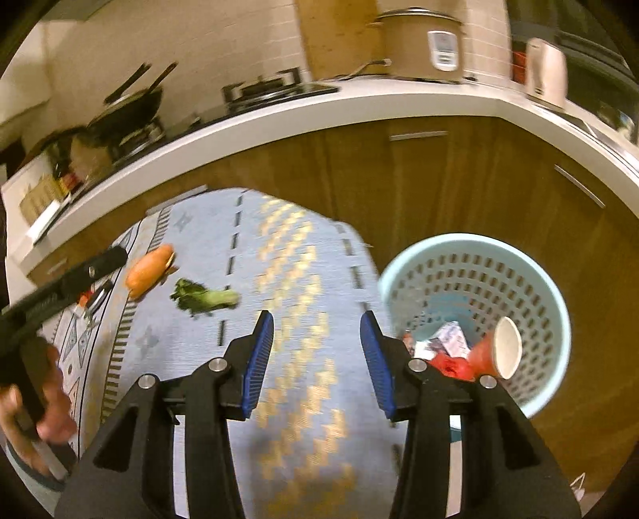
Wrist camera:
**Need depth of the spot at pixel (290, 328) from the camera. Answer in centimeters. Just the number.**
19.3

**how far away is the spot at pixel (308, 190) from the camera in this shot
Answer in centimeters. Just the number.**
47.2

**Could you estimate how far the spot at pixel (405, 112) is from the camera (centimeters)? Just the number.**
37.9

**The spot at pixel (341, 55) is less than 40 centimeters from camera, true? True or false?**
false

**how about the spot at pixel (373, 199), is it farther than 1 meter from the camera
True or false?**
false

